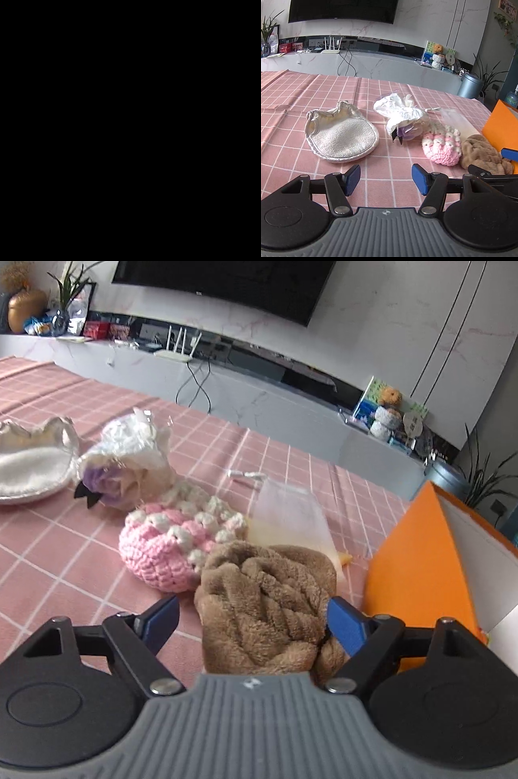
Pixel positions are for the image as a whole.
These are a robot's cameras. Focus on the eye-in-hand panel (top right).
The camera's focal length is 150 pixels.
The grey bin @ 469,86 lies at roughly 136.4 cm from the camera.
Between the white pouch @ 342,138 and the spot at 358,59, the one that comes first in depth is the white pouch @ 342,138.
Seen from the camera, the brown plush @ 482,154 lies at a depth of 21.7 cm.
